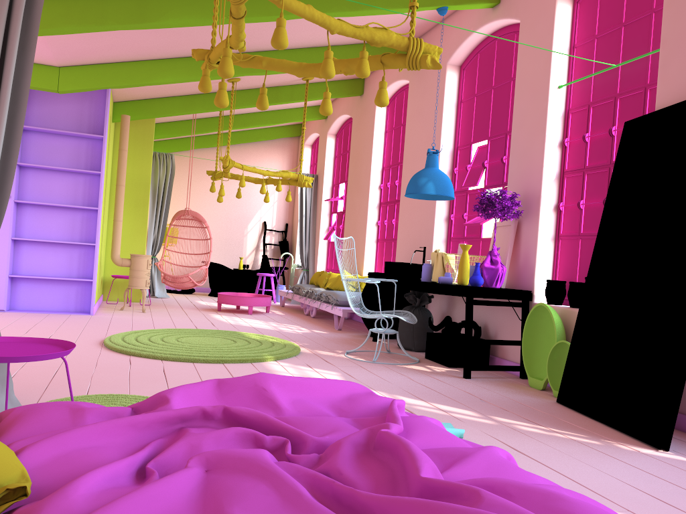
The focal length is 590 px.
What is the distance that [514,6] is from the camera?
6116 millimetres

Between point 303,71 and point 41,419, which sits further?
point 303,71

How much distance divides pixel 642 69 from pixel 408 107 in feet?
13.1

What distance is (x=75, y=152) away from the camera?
7837 millimetres

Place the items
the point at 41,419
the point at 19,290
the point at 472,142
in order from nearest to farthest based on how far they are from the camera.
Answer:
the point at 41,419 → the point at 472,142 → the point at 19,290

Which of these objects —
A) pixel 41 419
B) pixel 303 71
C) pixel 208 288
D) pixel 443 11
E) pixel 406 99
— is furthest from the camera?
pixel 208 288

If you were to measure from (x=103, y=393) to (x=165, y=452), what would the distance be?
2.40 metres

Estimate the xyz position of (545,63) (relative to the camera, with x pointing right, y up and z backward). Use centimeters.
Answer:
(190, 188, -558)

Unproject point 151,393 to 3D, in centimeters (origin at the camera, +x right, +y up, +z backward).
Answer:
(-125, -85, -388)

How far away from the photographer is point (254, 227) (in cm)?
1390

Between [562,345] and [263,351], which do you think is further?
[263,351]

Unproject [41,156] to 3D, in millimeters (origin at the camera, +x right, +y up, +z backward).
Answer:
(-3909, 1398, -7712)

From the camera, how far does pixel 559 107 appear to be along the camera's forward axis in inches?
218

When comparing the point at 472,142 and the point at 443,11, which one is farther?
the point at 472,142

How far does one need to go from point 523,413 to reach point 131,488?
321cm

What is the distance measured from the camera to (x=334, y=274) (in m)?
9.71

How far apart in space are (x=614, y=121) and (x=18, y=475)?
197 inches

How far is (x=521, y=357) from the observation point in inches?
216

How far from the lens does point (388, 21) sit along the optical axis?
7.23 meters

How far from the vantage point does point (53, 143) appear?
305 inches

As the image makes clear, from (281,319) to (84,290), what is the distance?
278cm

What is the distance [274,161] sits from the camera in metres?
14.0

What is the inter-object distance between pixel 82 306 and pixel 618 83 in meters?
6.81
